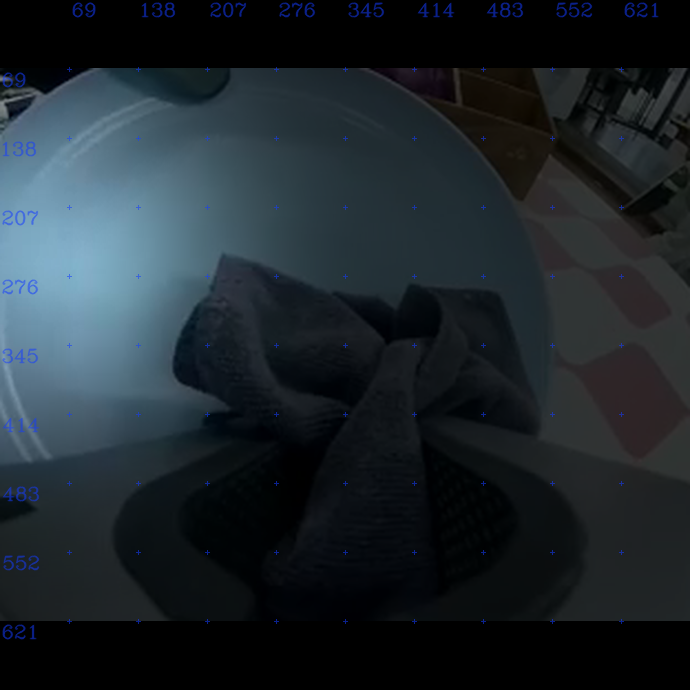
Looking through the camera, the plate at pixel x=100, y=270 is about 5.1 inches away.
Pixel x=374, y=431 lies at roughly 3.5 inches from the camera.
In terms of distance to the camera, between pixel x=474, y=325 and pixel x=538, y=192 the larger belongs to pixel x=538, y=192.
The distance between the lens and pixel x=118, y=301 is 5.5 inches.
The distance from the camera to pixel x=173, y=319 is 5.7 inches.
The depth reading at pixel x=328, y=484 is 3.5 inches.
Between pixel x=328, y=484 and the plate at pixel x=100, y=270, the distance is 5.1 inches.
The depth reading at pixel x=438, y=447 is 3.4 inches.
